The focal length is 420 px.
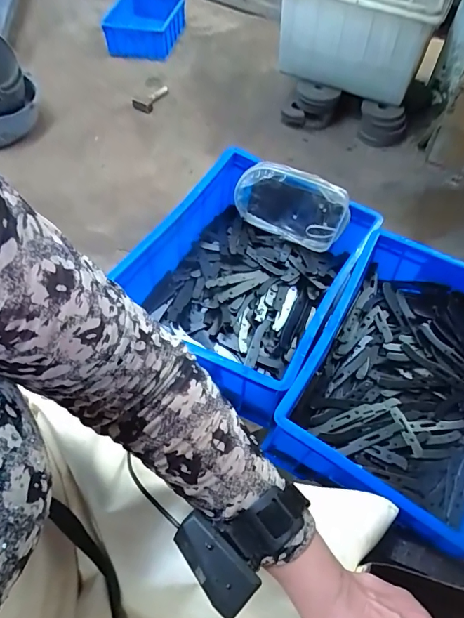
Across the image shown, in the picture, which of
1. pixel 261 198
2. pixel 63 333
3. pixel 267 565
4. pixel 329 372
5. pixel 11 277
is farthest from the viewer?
pixel 261 198

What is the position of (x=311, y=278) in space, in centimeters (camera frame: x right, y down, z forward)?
(13.8, -5.0, 72.2)

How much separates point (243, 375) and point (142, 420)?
235mm

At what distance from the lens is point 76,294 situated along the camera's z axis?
249mm

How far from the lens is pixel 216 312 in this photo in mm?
668

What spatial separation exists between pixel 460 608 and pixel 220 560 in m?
0.349

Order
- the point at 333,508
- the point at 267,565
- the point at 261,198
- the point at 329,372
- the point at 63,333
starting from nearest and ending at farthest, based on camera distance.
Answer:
the point at 63,333, the point at 267,565, the point at 333,508, the point at 329,372, the point at 261,198

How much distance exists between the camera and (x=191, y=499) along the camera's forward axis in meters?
0.304

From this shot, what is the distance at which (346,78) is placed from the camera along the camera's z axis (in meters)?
2.390

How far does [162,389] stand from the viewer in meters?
0.293

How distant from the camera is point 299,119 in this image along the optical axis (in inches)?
82.22

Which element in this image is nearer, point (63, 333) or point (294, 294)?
point (63, 333)

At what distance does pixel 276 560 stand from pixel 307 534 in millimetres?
29

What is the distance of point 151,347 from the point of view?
0.291 m

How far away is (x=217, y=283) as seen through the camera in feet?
2.225

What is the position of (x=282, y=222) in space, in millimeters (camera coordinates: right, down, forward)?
(93, -151, 773)

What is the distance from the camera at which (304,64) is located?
8.086 ft

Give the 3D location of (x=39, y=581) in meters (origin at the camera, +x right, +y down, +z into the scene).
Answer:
(-0.152, 0.216, 0.313)

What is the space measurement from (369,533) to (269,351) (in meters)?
0.303

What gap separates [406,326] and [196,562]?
52.1cm

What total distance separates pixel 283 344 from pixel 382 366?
0.527 ft

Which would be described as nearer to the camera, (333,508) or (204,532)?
(204,532)

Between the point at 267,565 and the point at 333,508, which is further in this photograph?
the point at 333,508
